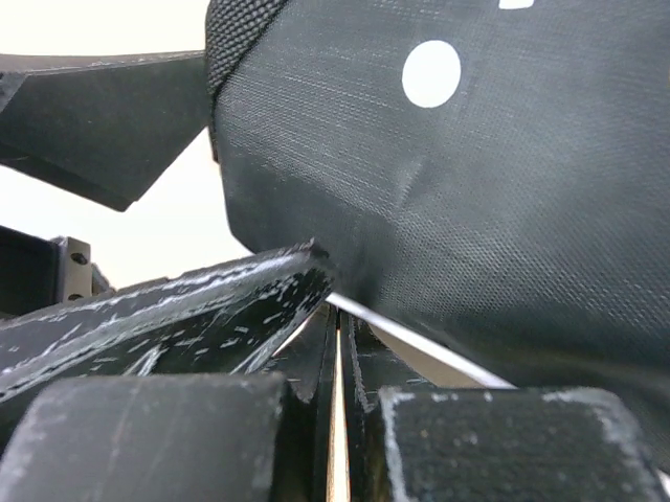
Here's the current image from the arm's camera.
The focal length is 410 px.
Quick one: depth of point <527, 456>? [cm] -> Estimated at 3.0 centimetres.
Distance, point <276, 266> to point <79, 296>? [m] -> They're about 0.101 metres apart.
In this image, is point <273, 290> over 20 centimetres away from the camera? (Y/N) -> N
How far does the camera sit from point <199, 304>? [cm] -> 7.3 centimetres from the camera.
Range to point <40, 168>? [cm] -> It's about 13.7 centimetres away.
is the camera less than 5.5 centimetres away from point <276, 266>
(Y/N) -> N
